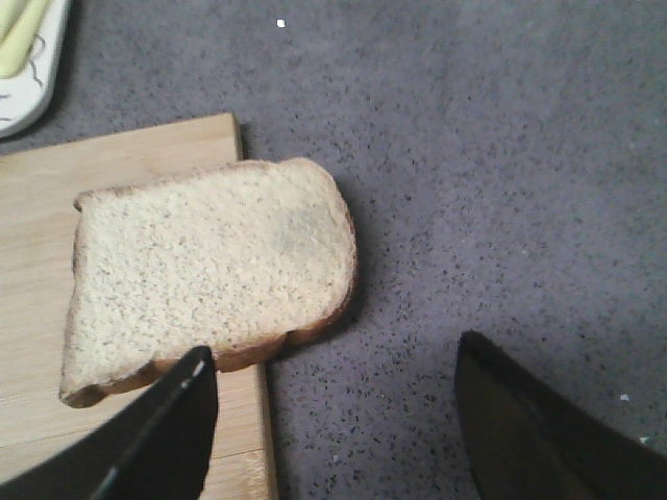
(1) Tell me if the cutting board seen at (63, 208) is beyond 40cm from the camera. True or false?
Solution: false
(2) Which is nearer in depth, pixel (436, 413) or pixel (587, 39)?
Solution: pixel (436, 413)
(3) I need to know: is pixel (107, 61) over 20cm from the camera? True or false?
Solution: true
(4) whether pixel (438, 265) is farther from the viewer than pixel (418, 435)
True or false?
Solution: true
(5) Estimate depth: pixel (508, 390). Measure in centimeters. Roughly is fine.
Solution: 9
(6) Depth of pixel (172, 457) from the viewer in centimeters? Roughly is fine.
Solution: 9
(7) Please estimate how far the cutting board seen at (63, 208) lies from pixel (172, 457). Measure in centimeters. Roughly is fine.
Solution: 25
